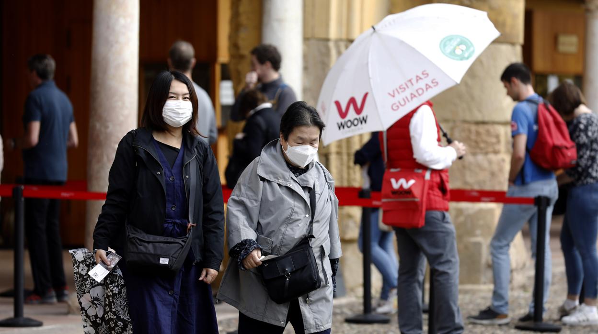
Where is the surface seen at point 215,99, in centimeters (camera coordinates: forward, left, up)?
(2030, 90, 72)

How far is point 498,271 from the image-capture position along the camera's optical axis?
533 inches

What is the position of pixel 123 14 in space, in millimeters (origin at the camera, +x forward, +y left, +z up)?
(12805, 1186, 1037)

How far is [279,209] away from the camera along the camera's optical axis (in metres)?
7.93

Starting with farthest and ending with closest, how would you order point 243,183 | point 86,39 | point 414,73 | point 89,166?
point 86,39
point 89,166
point 414,73
point 243,183

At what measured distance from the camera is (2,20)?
2134 cm

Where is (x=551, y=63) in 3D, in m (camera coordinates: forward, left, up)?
(32.22, -4.31, 1.77)

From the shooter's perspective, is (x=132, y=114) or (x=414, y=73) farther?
(x=132, y=114)

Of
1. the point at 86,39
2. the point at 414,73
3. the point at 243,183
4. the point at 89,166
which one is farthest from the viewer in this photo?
the point at 86,39

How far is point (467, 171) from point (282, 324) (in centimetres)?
905

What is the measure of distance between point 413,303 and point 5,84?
10955 millimetres

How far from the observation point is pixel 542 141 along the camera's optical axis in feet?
43.2

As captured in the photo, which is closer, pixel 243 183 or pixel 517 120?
pixel 243 183

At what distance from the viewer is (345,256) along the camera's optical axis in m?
16.4

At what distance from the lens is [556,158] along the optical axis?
13.1 m

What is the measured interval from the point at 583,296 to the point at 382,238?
161 cm

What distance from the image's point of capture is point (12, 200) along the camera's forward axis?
69.8 feet

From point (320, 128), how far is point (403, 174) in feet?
8.94

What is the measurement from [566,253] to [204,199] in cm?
679

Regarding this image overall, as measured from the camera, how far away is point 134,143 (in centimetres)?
777

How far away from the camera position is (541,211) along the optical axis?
13016 mm

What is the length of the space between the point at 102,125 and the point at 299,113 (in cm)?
496

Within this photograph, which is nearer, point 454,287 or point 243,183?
point 243,183
